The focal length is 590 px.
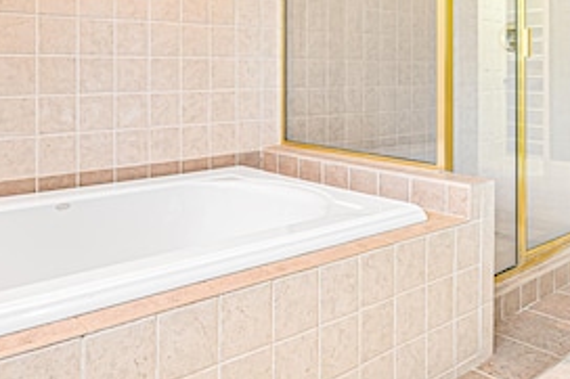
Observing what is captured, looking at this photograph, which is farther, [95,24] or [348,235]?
[95,24]

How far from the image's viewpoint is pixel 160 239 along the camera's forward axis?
2.31 metres

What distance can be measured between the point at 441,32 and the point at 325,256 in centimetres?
114

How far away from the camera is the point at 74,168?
2.26 m

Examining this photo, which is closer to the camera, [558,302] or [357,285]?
[357,285]

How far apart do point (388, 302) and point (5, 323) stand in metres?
1.02

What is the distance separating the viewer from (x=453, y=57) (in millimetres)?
2275

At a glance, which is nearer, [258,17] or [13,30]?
[13,30]

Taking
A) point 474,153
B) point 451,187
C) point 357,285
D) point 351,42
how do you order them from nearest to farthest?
point 357,285, point 451,187, point 474,153, point 351,42

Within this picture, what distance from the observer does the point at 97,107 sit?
7.48 feet

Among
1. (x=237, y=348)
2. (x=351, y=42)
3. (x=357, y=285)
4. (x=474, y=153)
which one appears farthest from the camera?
(x=351, y=42)

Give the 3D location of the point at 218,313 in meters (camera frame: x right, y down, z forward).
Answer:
(-0.15, 0.26, 1.33)

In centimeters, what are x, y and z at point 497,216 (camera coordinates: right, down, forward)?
(90, 10, 256)

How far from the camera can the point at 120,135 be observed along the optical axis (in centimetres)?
236

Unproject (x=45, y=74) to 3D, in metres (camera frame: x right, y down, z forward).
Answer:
(-0.90, -0.44, 2.12)

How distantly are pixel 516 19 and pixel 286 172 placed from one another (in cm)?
126

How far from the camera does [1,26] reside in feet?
6.51

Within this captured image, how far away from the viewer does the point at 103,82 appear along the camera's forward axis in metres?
2.28

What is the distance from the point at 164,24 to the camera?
7.86 ft

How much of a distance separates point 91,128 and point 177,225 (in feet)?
1.67

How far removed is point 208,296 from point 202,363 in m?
0.14

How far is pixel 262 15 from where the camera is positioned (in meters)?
2.75

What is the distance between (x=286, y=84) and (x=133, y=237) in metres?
1.11
